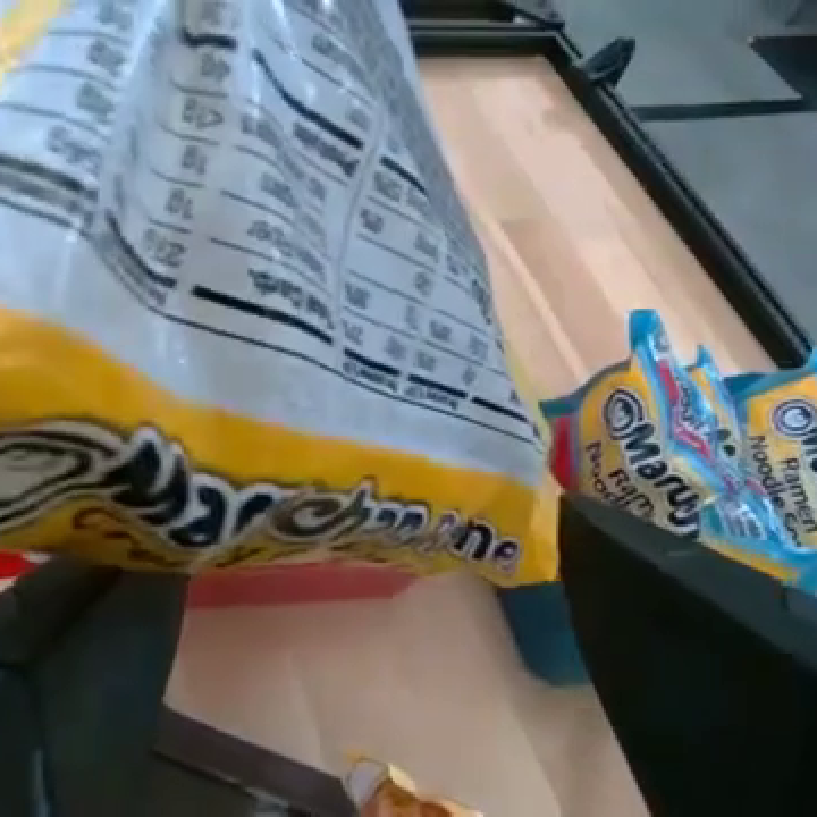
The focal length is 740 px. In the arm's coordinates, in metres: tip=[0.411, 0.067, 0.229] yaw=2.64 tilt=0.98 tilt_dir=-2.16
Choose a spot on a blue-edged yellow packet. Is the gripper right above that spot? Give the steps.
Blue-edged yellow packet: pixel (802, 439)
Going straight down, the gripper lands at: (387, 533)
Offset right in the picture ≈ 0.248 m
Offset up in the picture ≈ 0.144 m
Picture right, in the arm's axes = (cos(yaw), sin(yaw)) = (cos(2.64), sin(2.64)) = (-0.877, 0.481)
Picture up, in the arm's axes = (-sin(yaw), cos(yaw)) = (-0.481, -0.877)
Move = offset right × picture right + offset up × picture up = 0.248 × (-0.877, 0.481) + 0.144 × (-0.481, -0.877) = (-0.287, -0.007) m
New position = tip + move = (0.411, 0.067) + (-0.287, -0.007) = (0.124, 0.060) m
Length of the move = √((-0.287)² + (-0.007)²) = 0.287 m
Lined up (within 0.02 m)? 0.287 ≥ 0.02, so no
